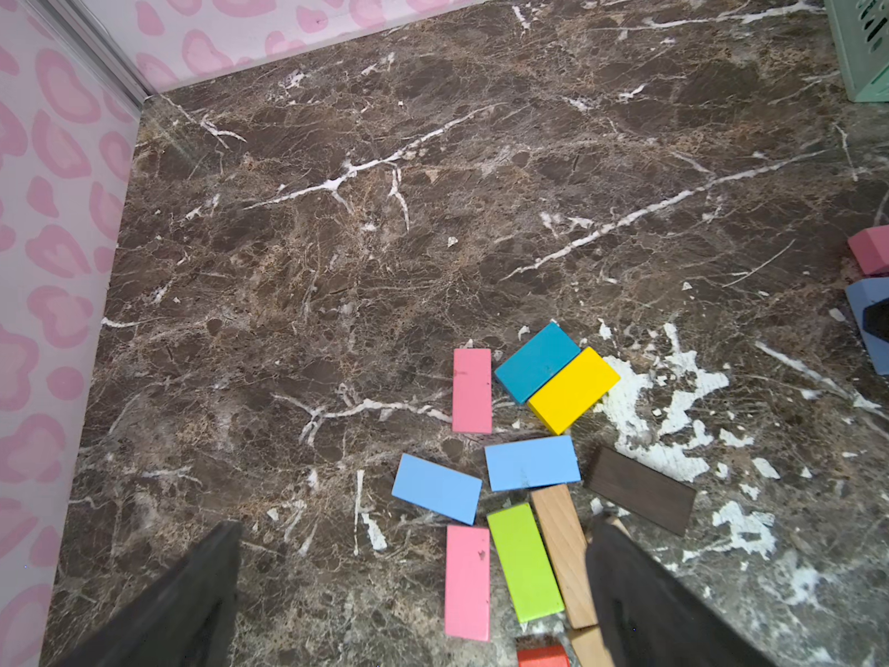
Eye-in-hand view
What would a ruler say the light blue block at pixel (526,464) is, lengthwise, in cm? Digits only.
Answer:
6.0
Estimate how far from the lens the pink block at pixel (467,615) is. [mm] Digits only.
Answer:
237
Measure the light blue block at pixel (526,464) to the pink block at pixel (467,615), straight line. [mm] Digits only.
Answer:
96
